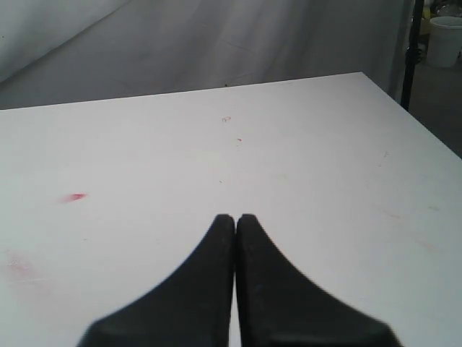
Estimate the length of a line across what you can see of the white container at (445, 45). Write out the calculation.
Real size ≈ 34.2 cm
Opposite edges: (444, 16), (444, 66)
Size in the image = 66 − 16 = 50 px
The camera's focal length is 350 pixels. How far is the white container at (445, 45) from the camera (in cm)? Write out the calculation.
Distance from the camera = focal length × real size / size in the image = 350 × 34.2 / 50 = 239.4 cm
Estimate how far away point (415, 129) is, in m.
0.505
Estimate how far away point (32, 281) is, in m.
0.331
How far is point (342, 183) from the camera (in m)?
0.417
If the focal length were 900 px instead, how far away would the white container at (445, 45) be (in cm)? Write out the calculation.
Distance from the camera = focal length × real size / size in the image = 900 × 34.2 / 50 = 615.6 cm
